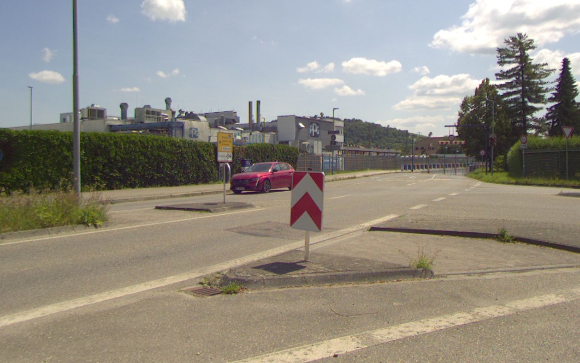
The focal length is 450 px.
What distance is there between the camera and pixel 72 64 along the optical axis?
974 cm

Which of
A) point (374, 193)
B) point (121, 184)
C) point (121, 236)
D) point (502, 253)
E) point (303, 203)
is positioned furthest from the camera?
point (121, 184)

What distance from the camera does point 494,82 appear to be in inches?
2608

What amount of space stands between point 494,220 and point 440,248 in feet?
9.97

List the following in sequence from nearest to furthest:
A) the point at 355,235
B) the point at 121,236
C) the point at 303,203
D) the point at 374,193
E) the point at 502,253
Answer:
the point at 303,203 → the point at 502,253 → the point at 121,236 → the point at 355,235 → the point at 374,193

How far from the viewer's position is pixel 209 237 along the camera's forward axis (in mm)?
8079

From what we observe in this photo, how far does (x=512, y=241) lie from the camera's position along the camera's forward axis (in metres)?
7.98

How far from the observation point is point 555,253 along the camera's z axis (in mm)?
7111

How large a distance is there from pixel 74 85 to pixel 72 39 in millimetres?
991

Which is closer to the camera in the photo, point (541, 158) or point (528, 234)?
point (528, 234)

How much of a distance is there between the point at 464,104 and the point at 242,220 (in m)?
62.6

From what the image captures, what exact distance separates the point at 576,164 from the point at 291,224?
28.0 metres

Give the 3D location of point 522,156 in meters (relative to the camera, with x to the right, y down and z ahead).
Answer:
(16.76, -1.78, 33.63)

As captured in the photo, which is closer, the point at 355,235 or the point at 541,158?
the point at 355,235

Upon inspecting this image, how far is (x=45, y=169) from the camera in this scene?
17.7 m

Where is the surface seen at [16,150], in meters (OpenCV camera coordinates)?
(-10.42, -1.12, 16.81)

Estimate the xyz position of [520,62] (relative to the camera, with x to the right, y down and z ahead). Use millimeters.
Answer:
(32901, -16399, 65900)

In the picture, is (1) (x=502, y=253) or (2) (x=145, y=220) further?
(2) (x=145, y=220)

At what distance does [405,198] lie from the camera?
51.3ft

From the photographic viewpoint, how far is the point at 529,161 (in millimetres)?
32991

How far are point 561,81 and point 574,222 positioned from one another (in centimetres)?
6179

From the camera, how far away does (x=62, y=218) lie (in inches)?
347

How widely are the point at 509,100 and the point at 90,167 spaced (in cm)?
6251
